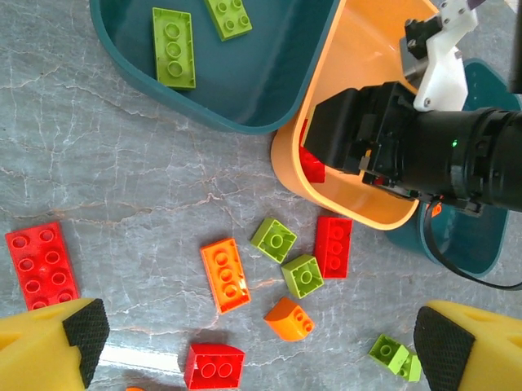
Q1. Horizontally, is the gripper on the left of the red lego @ x=37, y=248? Reply YES or NO.
A1. NO

Q2. From the camera's view, is the small green brick @ x=302, y=273 to the left of my hand? Reply YES or NO.
A2. NO

Q3. To bring the olive green lego @ x=274, y=239 to the red lego @ x=37, y=248, should the robot move it toward the left or the right side of the image?
A3. left

